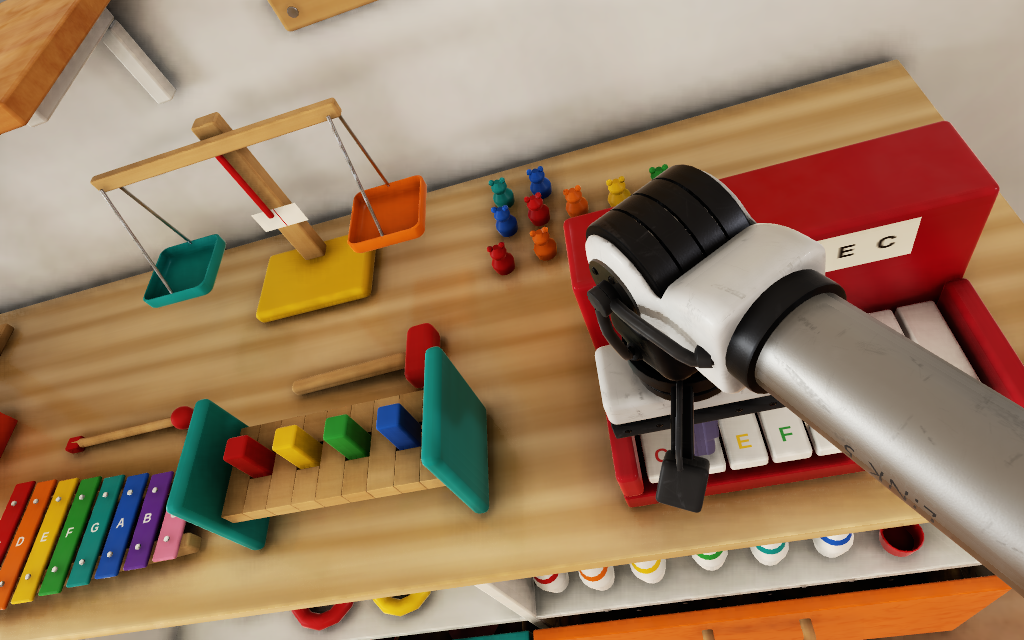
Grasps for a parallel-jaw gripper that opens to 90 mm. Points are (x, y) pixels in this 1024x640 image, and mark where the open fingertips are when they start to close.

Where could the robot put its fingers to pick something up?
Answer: [[482, 279], [526, 251]]

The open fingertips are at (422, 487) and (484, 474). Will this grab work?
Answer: No

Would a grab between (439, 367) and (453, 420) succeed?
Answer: No

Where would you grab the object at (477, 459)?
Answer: [[414, 410], [477, 393]]

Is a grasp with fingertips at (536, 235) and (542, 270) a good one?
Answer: Yes

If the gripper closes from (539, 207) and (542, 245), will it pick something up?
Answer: No

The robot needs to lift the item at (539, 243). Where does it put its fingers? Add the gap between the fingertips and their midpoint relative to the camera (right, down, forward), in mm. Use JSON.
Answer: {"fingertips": [[534, 264], [558, 234]], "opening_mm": 49, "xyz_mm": [40, -81, 719]}

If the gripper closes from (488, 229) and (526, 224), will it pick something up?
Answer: Yes

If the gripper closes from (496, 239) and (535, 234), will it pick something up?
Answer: No

